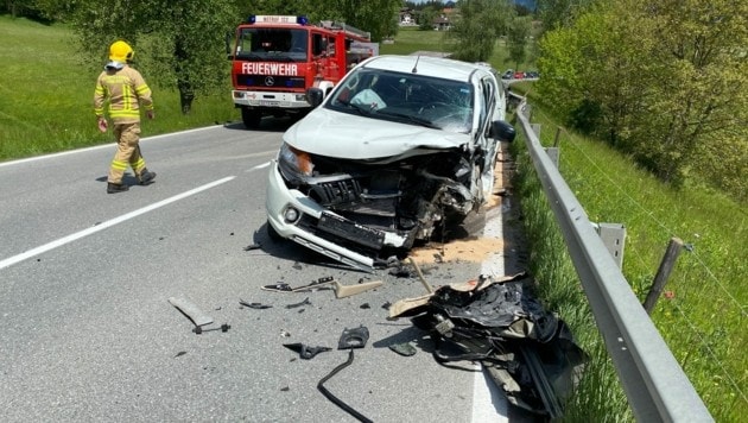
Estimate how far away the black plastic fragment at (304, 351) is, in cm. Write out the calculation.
Edge pixels: (283, 344), (329, 351)
Real size: about 29.6 cm
Apparent size = sqrt((329 - 283)^2 + (351 - 344)^2) = 47 px
Focal length: about 590 px
Distance from the camera = focal length * real size / apparent size = 590 * 29.6 / 47 = 371.6 cm
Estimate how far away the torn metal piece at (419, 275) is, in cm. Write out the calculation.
Edge pixels: (409, 257), (432, 293)
Real size: about 35.8 cm
Apparent size = sqrt((432 - 409)^2 + (293 - 257)^2) = 43 px
Distance from the camera = focal length * real size / apparent size = 590 * 35.8 / 43 = 491.2 cm
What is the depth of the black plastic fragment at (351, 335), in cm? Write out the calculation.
Edge pixels: (339, 337), (369, 337)
Real size: about 20.0 cm
Apparent size = 369 - 339 = 30 px
Distance from the camera = focal length * real size / apparent size = 590 * 20.0 / 30 = 393.3 cm
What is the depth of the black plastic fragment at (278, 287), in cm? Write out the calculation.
Edge pixels: (260, 288), (292, 288)
Real size: about 25.5 cm
Apparent size = 292 - 260 = 32 px
Distance from the camera = focal length * real size / apparent size = 590 * 25.5 / 32 = 470.2 cm
